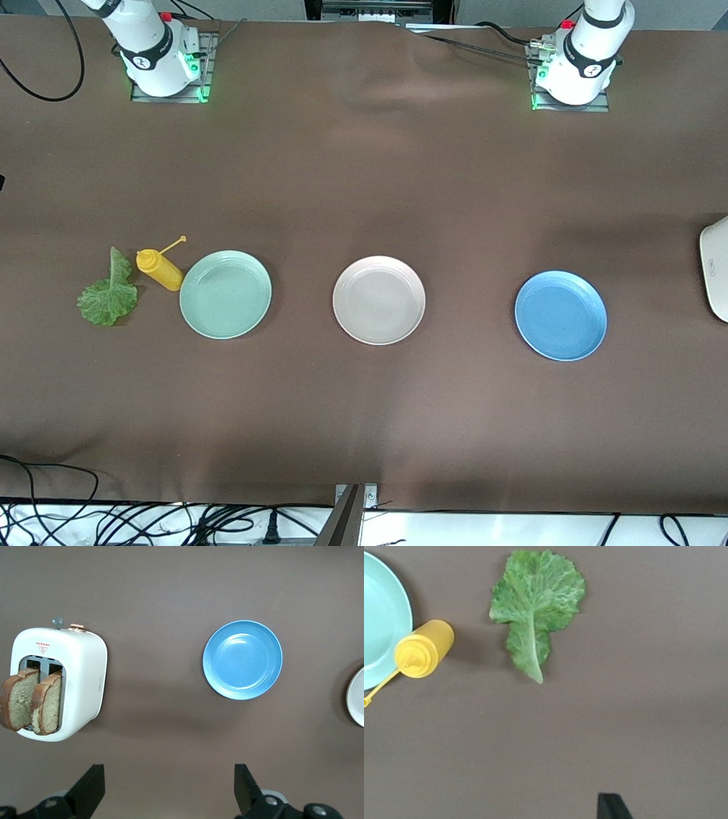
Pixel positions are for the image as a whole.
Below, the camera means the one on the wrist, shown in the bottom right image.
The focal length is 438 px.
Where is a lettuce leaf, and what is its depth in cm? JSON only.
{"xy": [536, 603], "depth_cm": 57.2}
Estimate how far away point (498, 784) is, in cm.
64.4
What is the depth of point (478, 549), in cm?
58.2
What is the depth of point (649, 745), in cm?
62.2
